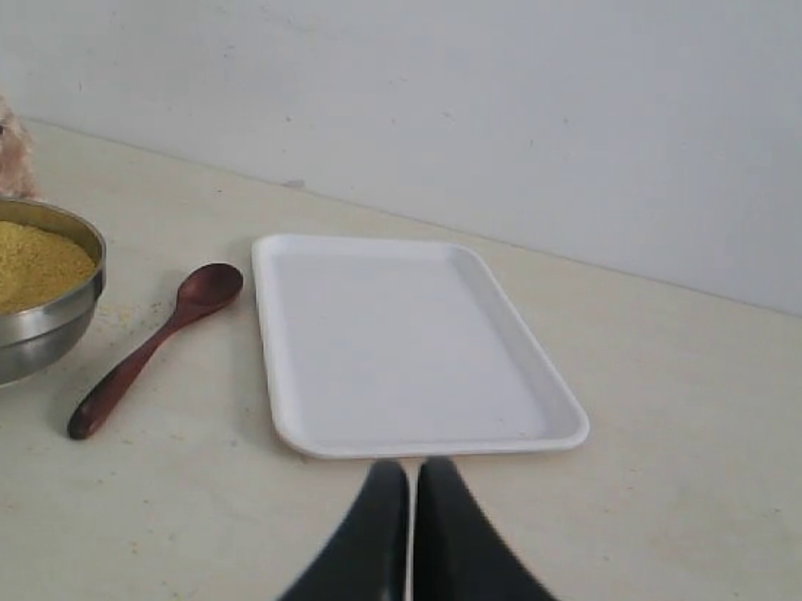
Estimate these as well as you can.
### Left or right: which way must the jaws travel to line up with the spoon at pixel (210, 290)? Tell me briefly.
Easy: left.

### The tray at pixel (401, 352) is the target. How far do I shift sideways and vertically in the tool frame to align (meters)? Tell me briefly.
Shift 0.008 m left and 0.124 m down.

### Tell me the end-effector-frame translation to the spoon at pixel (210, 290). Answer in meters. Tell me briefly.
Shift 0.140 m left, 0.084 m down and 0.376 m forward.

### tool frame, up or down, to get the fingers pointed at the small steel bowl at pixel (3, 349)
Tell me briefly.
Shift down.

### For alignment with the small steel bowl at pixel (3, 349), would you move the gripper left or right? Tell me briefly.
Left, as far as I can tell.

